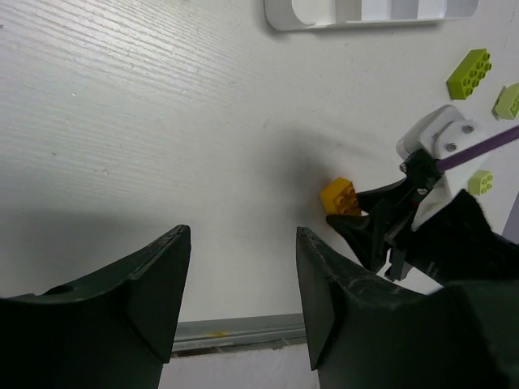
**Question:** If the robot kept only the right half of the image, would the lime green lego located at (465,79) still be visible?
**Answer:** Yes

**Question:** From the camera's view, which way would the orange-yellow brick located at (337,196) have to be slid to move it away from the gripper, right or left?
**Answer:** Right

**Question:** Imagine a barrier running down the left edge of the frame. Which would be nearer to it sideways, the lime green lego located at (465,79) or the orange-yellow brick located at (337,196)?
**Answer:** The orange-yellow brick

